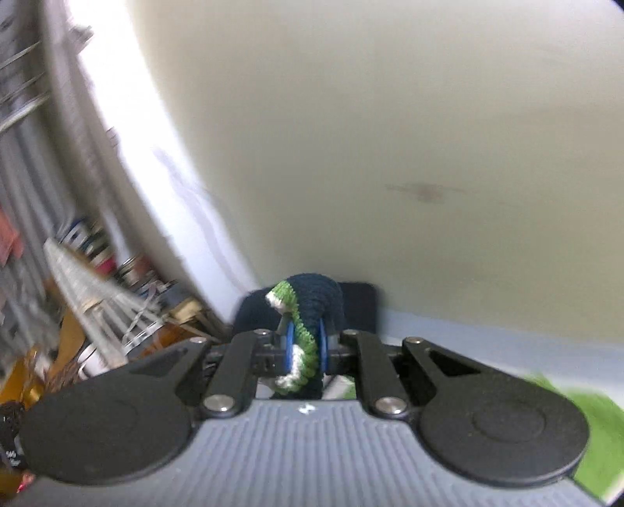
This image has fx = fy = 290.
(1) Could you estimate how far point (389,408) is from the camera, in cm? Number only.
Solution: 6.3
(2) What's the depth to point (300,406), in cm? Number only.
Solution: 6.5
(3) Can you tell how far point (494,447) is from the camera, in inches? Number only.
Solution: 1.8
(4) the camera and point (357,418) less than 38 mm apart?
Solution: No
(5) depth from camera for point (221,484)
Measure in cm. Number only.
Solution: 4.1
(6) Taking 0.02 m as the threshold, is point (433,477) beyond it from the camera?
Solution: Yes
